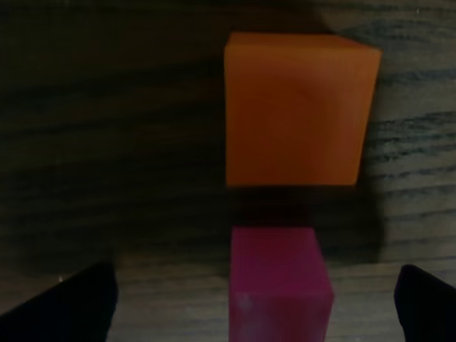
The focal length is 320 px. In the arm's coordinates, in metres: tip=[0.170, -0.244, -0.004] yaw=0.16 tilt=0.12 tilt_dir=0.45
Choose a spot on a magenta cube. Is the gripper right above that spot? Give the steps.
Magenta cube: pixel (278, 282)
Going straight down, the gripper lands at: (252, 283)
Gap right in the image ≈ 0.006 m
Gap up in the image ≈ 0.014 m
Image right, in the arm's axes = (cos(yaw), sin(yaw)) = (cos(0.16), sin(0.16)) = (0.987, 0.159)
Image up, in the arm's axes = (-sin(yaw), cos(yaw)) = (-0.159, 0.987)
Move = gap right * image right + gap up * image up = 0.006 * (0.987, 0.159) + 0.014 * (-0.159, 0.987) = (0.004, 0.015) m
Target = tip + move = (0.170, -0.244) + (0.004, 0.015) = (0.174, -0.229) m
Distance to move = sqrt(0.004^2 + 0.015^2) = 0.016 m
Lined up (within 0.02 m)? 0.016 < 0.02, so yes
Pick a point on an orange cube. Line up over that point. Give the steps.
Orange cube: pixel (299, 106)
Going straight down, the gripper lands at: (252, 283)
Gap right in the image ≈ 0.008 m
Gap up in the image ≈ 0.060 m
Image right, in the arm's axes = (cos(yaw), sin(yaw)) = (cos(0.16), sin(0.16)) = (0.987, 0.159)
Image up, in the arm's axes = (-sin(yaw), cos(yaw)) = (-0.159, 0.987)
Move = gap right * image right + gap up * image up = 0.008 * (0.987, 0.159) + 0.060 * (-0.159, 0.987) = (-0.002, 0.060) m
Target = tip + move = (0.170, -0.244) + (-0.002, 0.060) = (0.168, -0.184) m
Distance to move = sqrt((-0.002)^2 + 0.060^2) = 0.060 m
Lined up before moving (within 0.02 m)? 0.060 >= 0.02, so no
